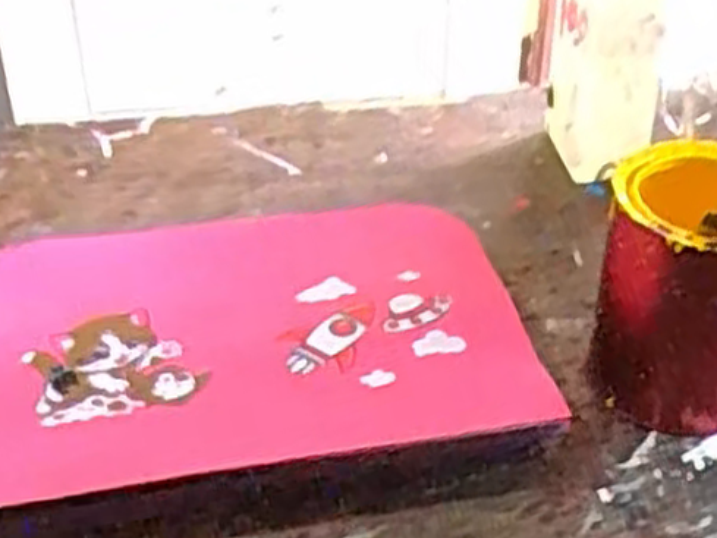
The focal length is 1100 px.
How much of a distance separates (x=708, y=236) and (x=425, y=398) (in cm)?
17.2

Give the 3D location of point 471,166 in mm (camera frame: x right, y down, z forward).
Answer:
(89, -81, 860)

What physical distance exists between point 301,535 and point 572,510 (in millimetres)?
143

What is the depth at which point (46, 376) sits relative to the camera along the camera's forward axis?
23.48 inches

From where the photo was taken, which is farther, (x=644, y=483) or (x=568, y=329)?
(x=568, y=329)

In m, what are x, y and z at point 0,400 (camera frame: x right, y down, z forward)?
(-0.177, 0.066, 0.582)

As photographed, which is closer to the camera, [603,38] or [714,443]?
[714,443]

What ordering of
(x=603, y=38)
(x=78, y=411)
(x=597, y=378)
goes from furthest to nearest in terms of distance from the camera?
(x=603, y=38)
(x=597, y=378)
(x=78, y=411)

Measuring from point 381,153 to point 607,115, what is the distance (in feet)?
0.587

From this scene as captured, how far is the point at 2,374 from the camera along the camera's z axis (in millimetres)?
598

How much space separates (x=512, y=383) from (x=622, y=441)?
9.1 cm

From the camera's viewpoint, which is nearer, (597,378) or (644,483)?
(644,483)

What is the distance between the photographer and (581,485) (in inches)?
23.23

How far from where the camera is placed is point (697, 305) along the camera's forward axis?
573 mm

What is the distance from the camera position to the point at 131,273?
2.179ft

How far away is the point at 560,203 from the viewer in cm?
80.2

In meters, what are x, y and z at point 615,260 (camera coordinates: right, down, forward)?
(0.144, -0.005, 0.607)

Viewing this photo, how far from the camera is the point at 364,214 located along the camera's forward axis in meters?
0.718

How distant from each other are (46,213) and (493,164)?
1.066ft

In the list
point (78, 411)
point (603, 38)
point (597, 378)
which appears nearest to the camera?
point (78, 411)

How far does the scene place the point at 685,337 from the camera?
23.24 inches

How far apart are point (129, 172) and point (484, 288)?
29.7cm

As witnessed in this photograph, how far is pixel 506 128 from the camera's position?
2.999ft
